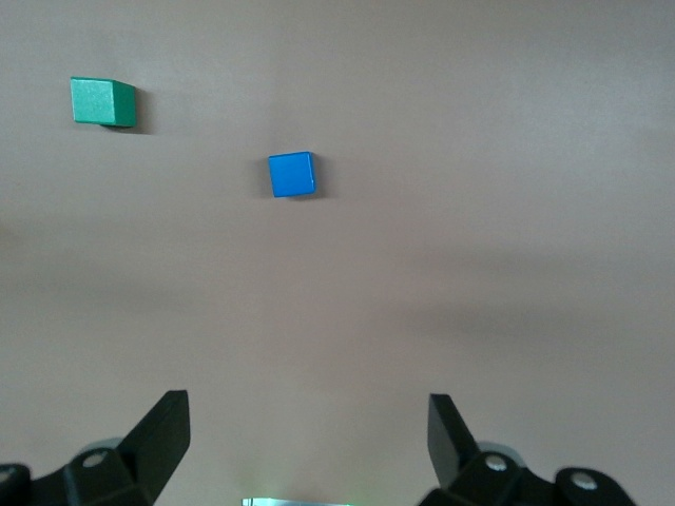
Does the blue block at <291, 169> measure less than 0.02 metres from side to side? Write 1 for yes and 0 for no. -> 0
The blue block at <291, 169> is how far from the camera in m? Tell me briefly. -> Roughly 0.485 metres.
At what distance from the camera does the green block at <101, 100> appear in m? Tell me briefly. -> Roughly 0.462 metres from the viewpoint.
